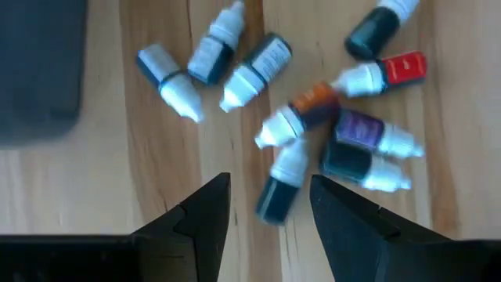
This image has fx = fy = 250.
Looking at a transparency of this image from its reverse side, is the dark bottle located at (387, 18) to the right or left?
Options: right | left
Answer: left
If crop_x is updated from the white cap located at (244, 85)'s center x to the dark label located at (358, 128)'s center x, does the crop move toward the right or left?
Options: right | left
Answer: right
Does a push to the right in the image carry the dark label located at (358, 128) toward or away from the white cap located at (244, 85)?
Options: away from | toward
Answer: away from
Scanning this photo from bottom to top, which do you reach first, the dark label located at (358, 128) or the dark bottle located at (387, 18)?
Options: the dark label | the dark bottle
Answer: the dark label
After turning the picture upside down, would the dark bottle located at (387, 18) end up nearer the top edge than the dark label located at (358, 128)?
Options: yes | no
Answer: no
